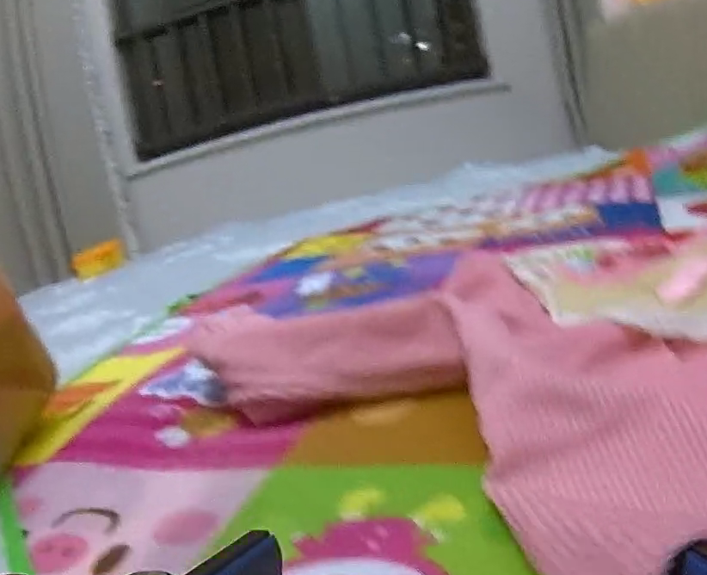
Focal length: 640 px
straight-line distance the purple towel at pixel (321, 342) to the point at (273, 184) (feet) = Purple towel not visible.
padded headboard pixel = No padded headboard in this image.
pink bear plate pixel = Not in the image.
